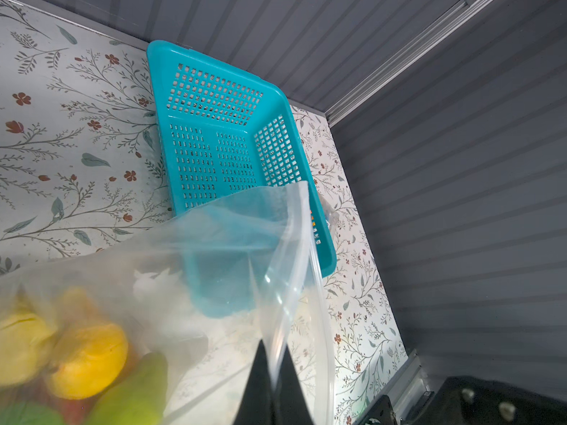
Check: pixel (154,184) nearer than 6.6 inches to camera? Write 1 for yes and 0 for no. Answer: 0
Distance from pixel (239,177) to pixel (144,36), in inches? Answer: 12.1 inches.
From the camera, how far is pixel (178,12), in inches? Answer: 16.9 inches.
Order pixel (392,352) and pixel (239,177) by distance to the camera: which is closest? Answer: Pixel (239,177).
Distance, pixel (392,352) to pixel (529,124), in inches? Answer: 22.1 inches.
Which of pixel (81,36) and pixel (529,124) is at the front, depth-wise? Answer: Pixel (81,36).
